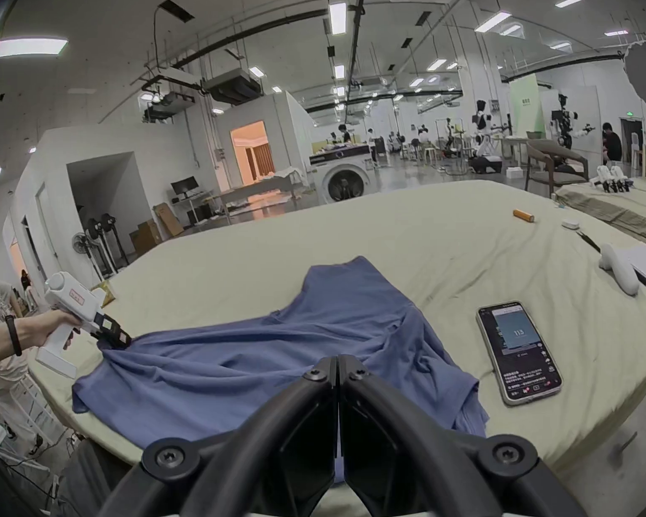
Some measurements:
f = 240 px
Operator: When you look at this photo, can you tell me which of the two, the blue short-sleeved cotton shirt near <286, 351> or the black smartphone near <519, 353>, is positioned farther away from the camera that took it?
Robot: The blue short-sleeved cotton shirt.
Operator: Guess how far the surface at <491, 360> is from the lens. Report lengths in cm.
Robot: 21.6 cm.
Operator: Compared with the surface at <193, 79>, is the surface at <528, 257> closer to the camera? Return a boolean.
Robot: True
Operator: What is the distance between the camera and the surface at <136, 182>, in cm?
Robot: 444.6 cm.
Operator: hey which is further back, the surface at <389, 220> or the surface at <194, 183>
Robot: The surface at <194, 183>.
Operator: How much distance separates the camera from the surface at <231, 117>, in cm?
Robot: 622.9 cm.
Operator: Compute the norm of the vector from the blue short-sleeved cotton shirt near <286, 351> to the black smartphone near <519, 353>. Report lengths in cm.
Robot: 30.5 cm.
